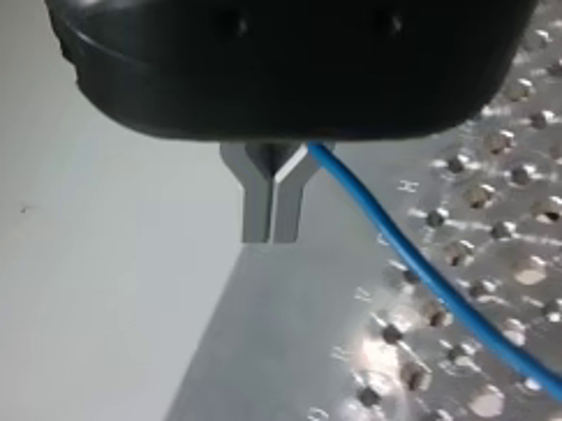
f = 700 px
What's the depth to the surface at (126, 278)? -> Estimated at 114.5 centimeters.
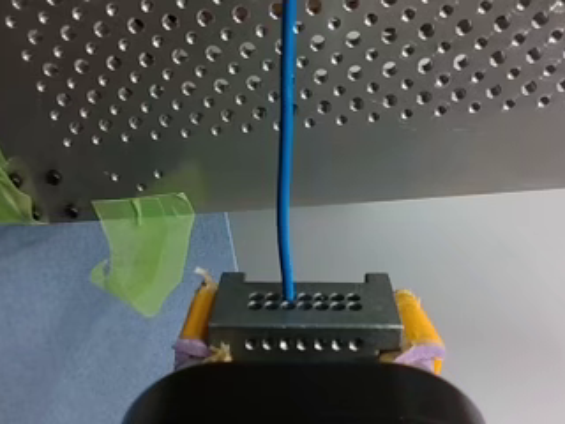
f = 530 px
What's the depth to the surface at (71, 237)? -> Estimated at 48.2 centimeters.
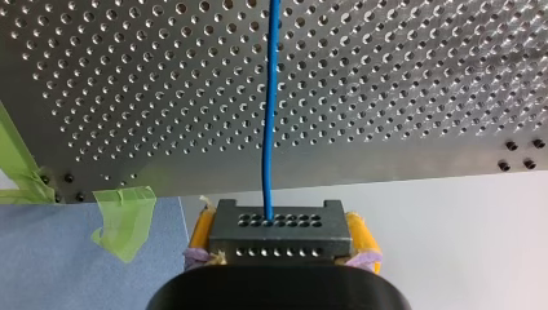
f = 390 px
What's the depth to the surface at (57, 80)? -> Estimated at 37.3 centimeters.
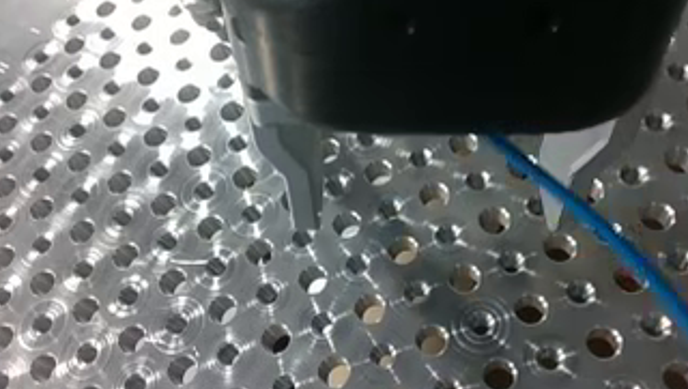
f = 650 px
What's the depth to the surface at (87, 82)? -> Estimated at 25.5 centimeters.
